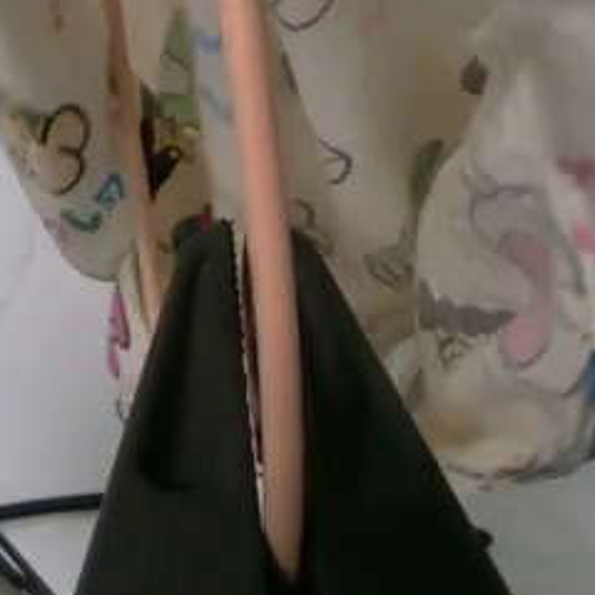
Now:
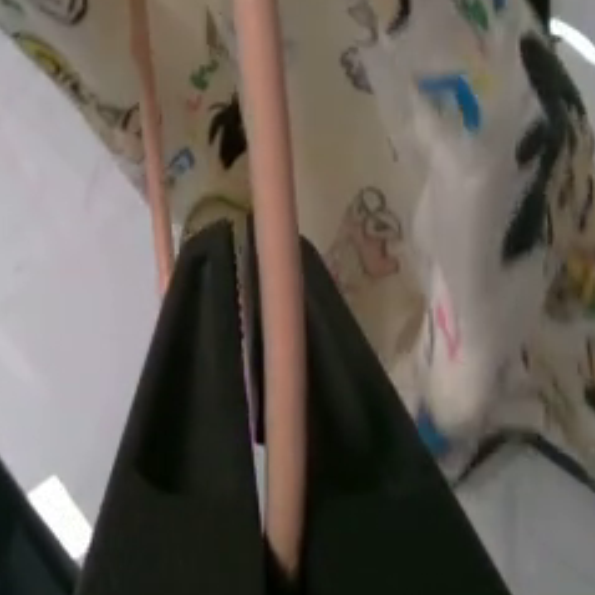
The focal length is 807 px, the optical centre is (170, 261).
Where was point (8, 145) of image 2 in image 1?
out of view
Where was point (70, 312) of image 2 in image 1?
out of view
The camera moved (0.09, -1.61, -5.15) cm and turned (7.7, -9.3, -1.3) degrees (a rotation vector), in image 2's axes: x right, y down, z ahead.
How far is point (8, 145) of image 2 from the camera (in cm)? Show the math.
Match in image 1: out of view, so can't triangulate
Depth ≈ 198.0 cm
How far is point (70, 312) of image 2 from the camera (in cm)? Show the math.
Match in image 1: out of view, so can't triangulate
Depth ≈ 155.2 cm
